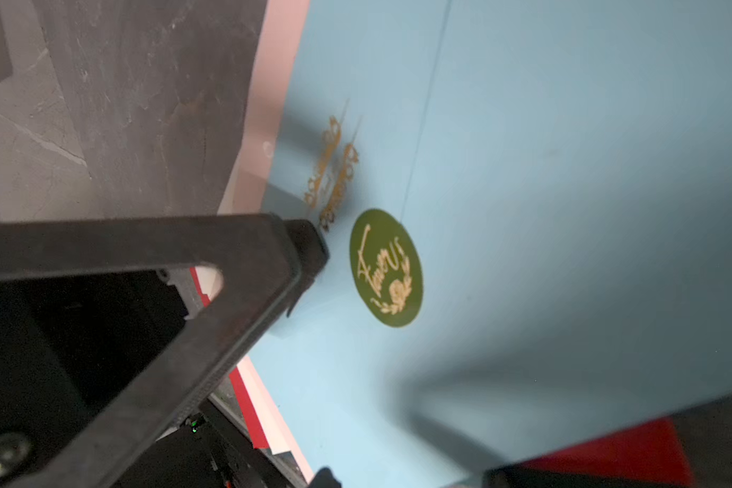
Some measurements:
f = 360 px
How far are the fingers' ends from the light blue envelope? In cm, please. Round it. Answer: 9
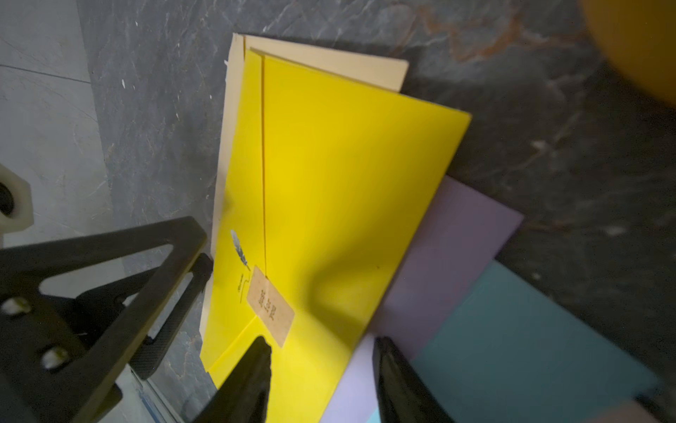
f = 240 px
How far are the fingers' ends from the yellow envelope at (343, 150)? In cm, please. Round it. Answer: 7
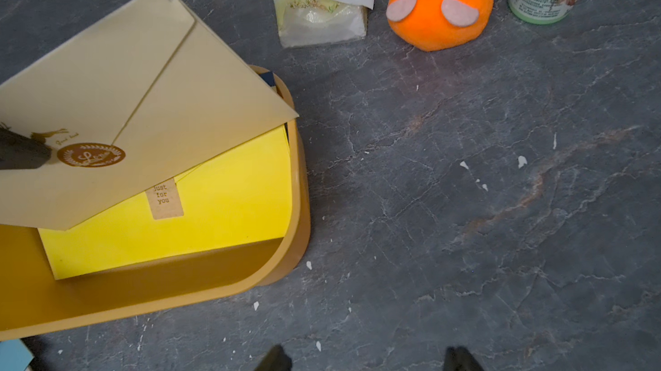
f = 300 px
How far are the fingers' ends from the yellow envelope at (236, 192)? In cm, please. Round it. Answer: 18
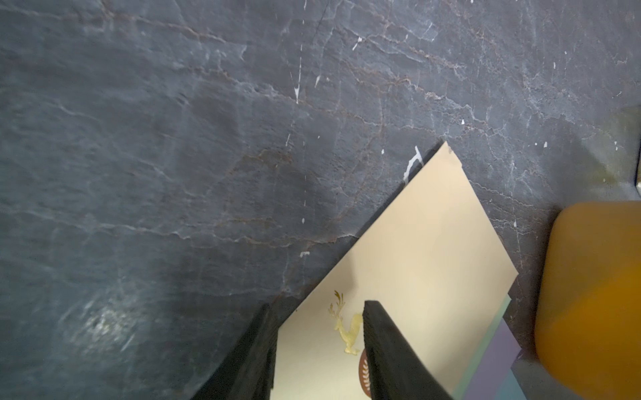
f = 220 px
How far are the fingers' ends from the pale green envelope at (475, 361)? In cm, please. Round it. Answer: 14
